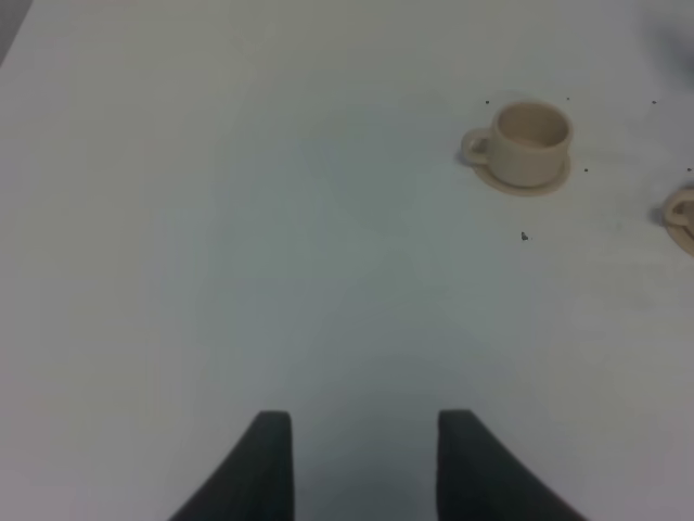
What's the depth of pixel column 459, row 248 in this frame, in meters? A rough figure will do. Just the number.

0.45

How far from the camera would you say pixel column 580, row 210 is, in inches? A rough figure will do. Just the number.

19

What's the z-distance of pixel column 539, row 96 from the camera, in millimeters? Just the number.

549

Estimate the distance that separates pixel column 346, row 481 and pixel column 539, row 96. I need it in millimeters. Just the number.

356

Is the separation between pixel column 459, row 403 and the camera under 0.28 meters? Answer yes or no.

No.

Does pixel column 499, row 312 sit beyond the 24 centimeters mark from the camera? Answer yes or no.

Yes.

